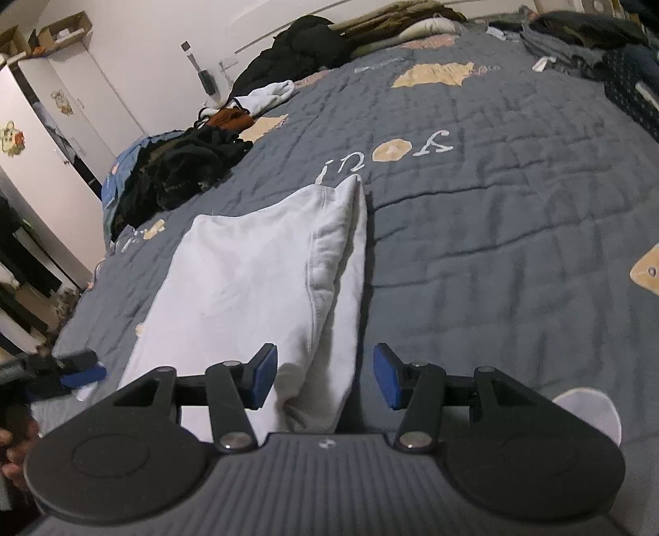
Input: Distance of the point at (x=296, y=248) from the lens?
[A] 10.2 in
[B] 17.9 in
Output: A
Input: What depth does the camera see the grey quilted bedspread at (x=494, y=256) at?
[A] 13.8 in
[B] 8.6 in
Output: B
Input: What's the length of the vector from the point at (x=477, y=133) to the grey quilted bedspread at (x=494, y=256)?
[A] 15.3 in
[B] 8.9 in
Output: B
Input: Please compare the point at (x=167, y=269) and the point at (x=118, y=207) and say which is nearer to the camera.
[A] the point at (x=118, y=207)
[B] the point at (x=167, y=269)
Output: B
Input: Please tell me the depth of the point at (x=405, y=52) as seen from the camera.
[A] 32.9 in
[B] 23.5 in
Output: A
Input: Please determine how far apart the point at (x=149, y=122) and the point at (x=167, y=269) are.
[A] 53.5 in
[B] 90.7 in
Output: B
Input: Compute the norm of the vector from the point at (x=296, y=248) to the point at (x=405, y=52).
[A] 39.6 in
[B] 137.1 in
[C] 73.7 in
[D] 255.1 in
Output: A
